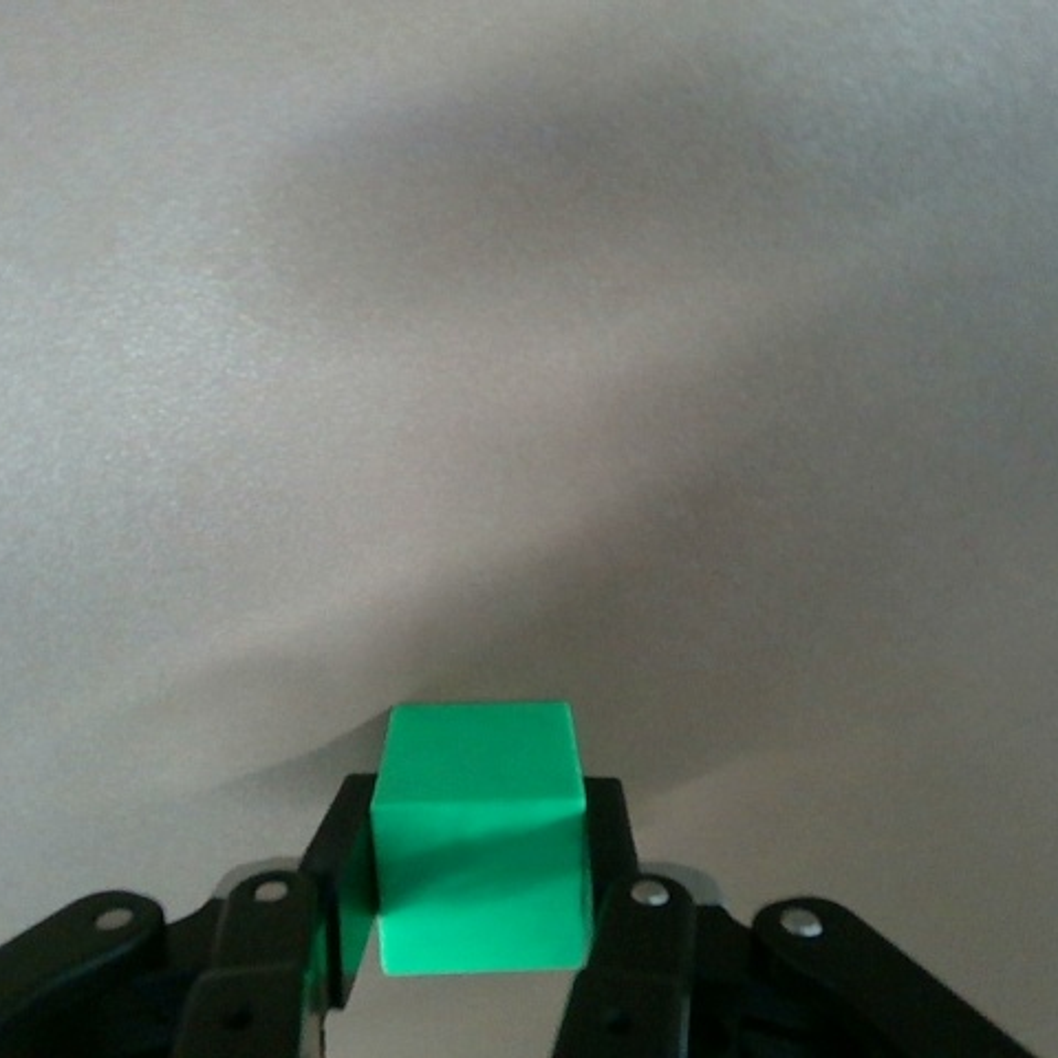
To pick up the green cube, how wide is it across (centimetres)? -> 3.4
